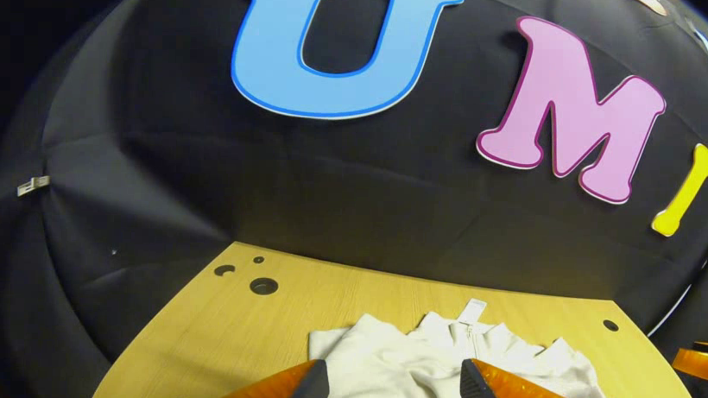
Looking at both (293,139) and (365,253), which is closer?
(293,139)

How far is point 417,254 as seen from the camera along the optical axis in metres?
0.519

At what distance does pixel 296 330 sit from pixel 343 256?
217 mm

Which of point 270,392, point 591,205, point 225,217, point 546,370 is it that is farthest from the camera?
point 225,217

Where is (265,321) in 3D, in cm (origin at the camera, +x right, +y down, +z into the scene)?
(-14.9, 21.2, 38.3)

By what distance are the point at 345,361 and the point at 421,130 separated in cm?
38.2

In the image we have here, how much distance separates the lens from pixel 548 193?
38.2 cm

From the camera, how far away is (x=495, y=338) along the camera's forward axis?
0.375 metres

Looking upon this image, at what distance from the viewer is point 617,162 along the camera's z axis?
30.1cm

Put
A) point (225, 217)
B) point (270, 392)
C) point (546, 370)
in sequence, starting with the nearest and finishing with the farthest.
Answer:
point (270, 392), point (546, 370), point (225, 217)

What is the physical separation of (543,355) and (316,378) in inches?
18.24

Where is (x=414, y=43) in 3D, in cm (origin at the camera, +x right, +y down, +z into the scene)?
(6.6, -23.7, 30.5)

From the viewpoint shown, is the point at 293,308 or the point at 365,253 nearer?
the point at 293,308

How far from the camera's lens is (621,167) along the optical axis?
30.2 cm

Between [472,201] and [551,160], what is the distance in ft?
0.511

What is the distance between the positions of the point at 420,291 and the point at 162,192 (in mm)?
591

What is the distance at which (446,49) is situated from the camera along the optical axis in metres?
0.304

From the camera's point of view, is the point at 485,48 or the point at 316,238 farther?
the point at 316,238

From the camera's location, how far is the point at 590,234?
15.43 inches

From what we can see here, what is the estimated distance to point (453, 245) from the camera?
1.595 ft

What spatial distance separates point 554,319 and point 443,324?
0.286m

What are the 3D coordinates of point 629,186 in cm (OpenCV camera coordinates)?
(48.5, -5.7, 31.0)

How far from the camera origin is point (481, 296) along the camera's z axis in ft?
1.680
